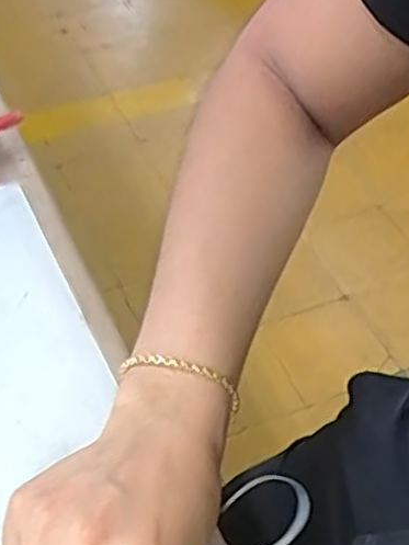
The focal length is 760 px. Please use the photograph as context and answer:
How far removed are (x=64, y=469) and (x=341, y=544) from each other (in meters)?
0.164

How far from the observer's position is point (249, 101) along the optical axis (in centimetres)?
39.0

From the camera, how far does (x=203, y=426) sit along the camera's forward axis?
12.33 inches

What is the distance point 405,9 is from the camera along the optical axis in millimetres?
317

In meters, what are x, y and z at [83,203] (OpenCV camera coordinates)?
(-0.259, -0.141, 1.676)

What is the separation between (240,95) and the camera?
394 millimetres

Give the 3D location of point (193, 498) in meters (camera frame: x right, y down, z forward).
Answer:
(-0.004, 0.089, 0.291)

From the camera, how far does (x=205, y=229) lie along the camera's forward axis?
1.185 feet

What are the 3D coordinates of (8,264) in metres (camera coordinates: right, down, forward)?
(-0.118, -0.003, 0.461)

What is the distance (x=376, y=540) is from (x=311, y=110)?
0.218 meters

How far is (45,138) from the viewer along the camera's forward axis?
1.736 m

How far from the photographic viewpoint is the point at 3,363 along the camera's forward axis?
41.7 centimetres

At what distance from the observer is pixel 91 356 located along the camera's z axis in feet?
1.389

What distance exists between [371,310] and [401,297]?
0.228ft

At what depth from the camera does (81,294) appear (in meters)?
0.450
